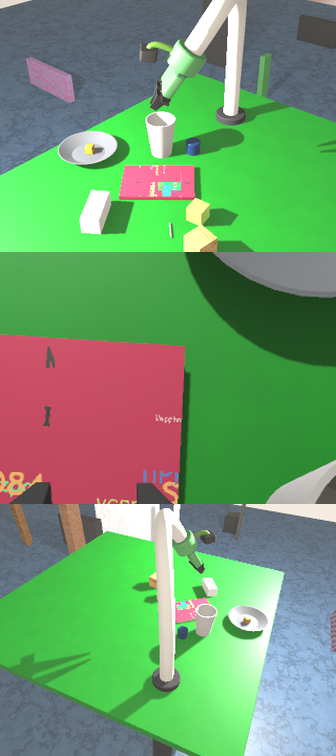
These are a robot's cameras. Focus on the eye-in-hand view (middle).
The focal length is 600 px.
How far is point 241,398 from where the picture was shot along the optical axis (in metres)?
0.326

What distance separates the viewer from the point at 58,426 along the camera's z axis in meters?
0.305

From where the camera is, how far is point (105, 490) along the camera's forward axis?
30.1 centimetres

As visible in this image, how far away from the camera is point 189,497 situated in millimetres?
314

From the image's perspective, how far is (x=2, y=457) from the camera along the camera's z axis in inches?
11.79

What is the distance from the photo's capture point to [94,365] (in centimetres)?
31.2

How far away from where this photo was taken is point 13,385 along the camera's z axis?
307 millimetres
